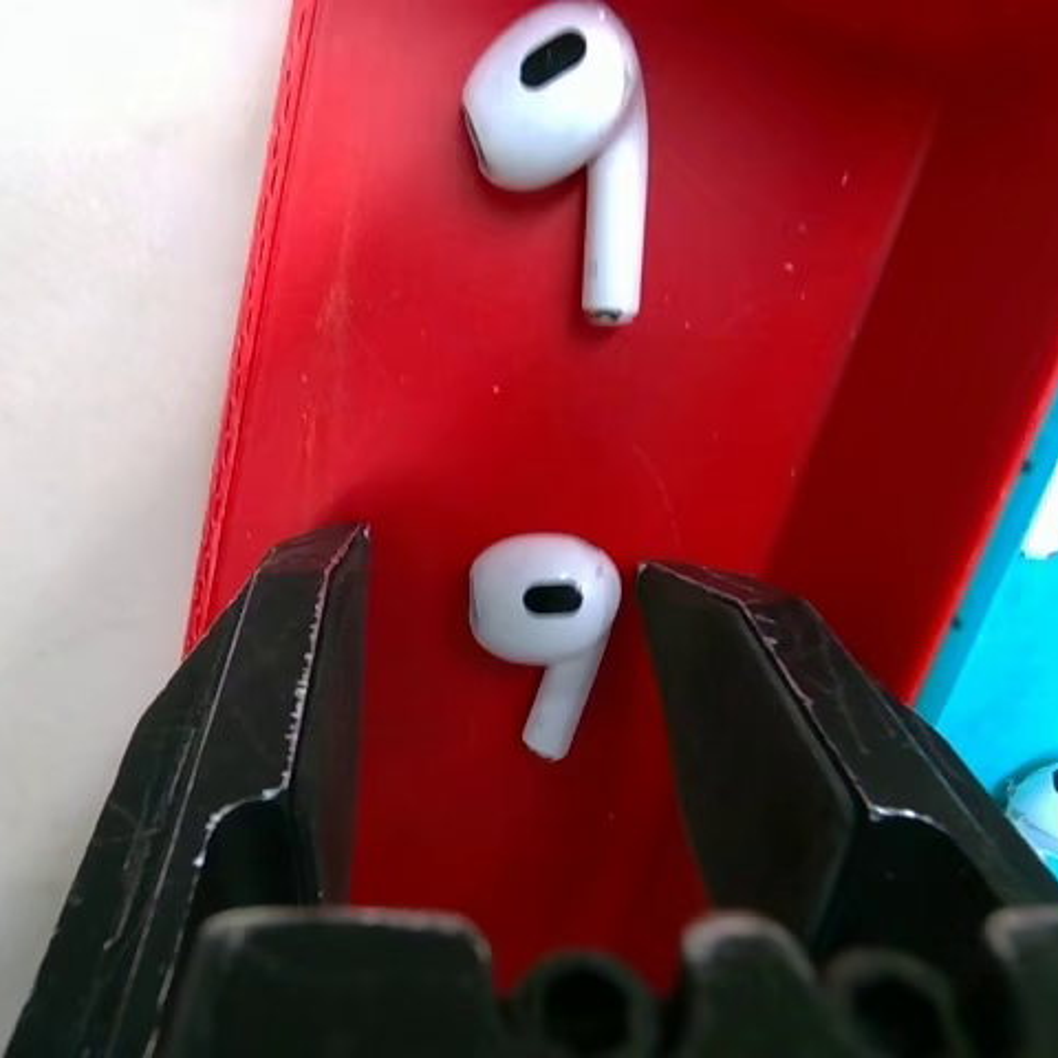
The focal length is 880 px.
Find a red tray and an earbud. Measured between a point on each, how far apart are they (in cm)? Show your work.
Red tray: pixel (900, 192), depth: about 9.7 cm
Earbud: pixel (552, 100), depth: about 8.1 cm
Difference in the image plane: about 4.1 cm
Depth difference = 9.7 - 8.1 = 1.6 cm
Total distance = sqrt(difference in the image plane^2 + depth difference^2) = sqrt(4.1^2 + 1.6^2) = 4.4 cm
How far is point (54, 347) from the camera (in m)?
0.096
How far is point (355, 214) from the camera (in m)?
0.092
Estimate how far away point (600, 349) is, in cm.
9.9
